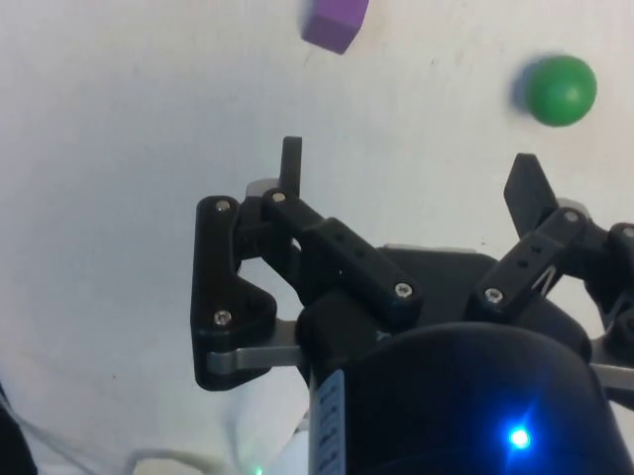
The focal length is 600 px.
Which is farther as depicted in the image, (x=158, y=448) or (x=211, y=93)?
(x=158, y=448)

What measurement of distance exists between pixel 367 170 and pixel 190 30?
0.156m

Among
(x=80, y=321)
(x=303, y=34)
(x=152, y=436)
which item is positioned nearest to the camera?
(x=303, y=34)

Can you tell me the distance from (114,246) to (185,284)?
68 mm

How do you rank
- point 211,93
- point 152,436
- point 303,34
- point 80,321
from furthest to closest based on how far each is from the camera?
point 152,436
point 80,321
point 211,93
point 303,34

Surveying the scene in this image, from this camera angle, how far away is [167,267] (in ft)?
1.706

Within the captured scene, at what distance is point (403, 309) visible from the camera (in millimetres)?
133

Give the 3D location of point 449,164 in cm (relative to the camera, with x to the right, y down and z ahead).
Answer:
(9.6, -6.1, 44.4)

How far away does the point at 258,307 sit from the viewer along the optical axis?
14.6 cm

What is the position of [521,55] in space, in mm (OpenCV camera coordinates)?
(131, -124, 393)

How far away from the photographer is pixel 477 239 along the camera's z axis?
485 mm

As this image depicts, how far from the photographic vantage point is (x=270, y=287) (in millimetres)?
528

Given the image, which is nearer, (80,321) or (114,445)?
(80,321)

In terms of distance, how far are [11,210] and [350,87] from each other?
0.290 meters

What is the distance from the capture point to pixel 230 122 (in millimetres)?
431

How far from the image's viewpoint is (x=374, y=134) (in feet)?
1.414

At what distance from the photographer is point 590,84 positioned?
367mm

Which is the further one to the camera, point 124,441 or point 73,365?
point 124,441

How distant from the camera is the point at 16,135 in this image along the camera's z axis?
1.460ft

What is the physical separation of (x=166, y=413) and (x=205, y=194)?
0.292 metres

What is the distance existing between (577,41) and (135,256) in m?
0.372

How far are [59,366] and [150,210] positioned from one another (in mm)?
231

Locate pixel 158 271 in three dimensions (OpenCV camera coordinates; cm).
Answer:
(-13.9, 2.0, 52.3)
